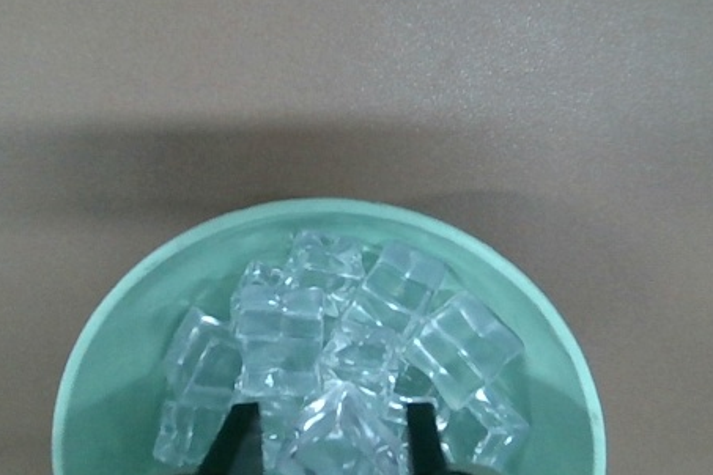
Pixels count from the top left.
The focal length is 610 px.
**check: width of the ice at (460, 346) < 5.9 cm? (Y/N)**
Y

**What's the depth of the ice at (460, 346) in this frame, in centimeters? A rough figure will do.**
18

